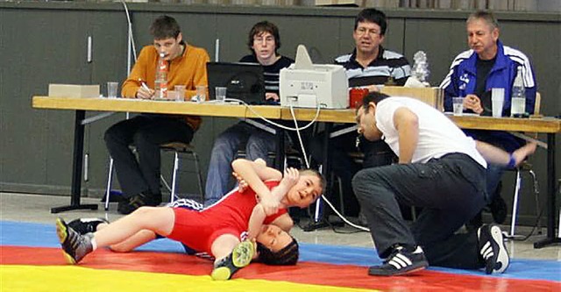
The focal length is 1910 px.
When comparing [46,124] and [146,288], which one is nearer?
[146,288]

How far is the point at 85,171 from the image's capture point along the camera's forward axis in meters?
15.7

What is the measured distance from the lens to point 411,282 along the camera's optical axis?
9028 millimetres

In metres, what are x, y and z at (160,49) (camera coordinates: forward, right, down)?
(13.90, -0.87, -0.70)

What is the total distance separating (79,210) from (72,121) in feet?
6.25

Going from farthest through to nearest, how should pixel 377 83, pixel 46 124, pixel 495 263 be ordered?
pixel 46 124
pixel 377 83
pixel 495 263

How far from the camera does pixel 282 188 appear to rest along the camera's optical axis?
9321 mm

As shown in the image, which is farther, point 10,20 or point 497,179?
point 10,20

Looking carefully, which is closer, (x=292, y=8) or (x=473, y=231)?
(x=473, y=231)

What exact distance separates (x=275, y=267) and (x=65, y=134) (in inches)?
255

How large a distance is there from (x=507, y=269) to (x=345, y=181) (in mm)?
3500

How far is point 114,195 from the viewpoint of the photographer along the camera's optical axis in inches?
586

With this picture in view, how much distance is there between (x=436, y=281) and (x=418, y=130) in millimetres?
827

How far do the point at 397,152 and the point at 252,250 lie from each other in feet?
3.90

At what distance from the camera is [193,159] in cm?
1533

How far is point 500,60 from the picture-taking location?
1248 cm

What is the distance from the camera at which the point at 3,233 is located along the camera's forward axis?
11.2 m

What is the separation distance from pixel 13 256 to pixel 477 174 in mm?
2381

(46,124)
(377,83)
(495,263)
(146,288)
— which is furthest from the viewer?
(46,124)

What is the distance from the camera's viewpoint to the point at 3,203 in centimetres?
1438

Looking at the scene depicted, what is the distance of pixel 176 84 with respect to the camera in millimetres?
13984

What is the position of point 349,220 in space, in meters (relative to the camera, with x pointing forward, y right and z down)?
(13.70, 0.49, 0.53)

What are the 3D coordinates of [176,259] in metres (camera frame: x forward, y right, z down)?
(9.89, -0.54, 0.58)
